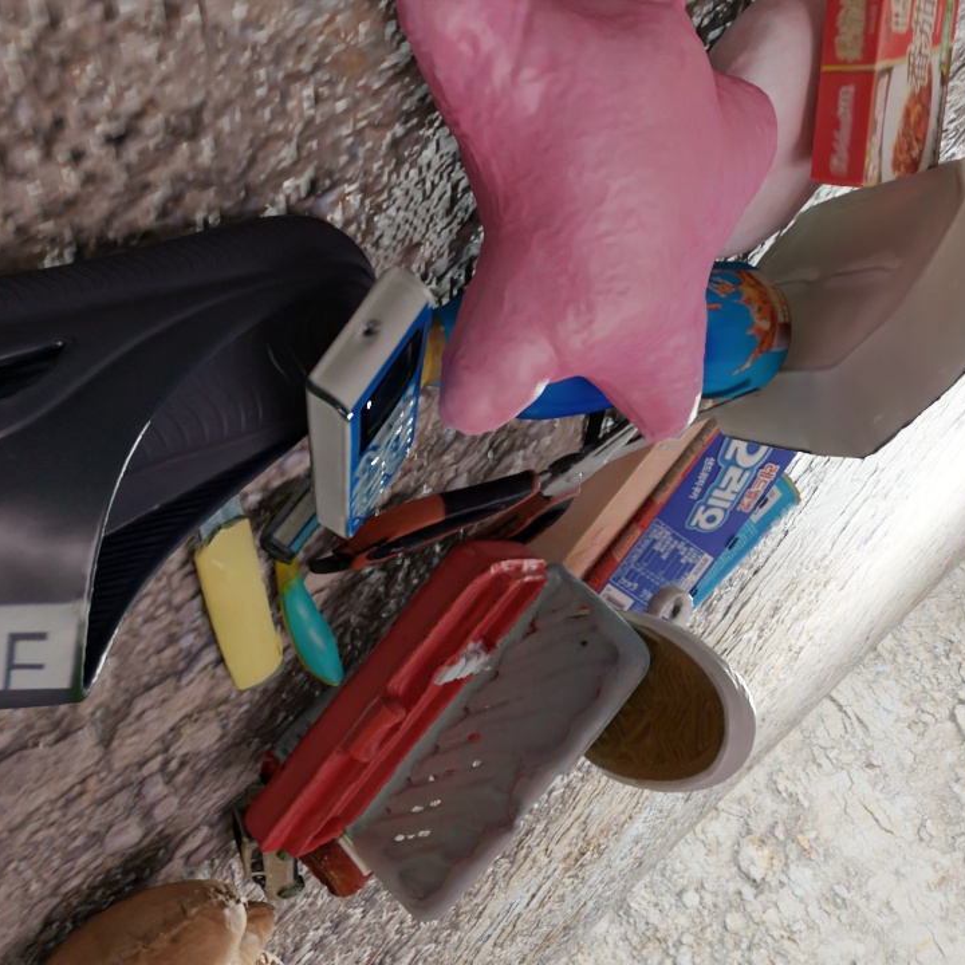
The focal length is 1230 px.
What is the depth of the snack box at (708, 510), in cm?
79.0
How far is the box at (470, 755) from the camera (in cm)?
61.6
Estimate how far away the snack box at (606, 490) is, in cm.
73.8
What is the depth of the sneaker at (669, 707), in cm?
69.5
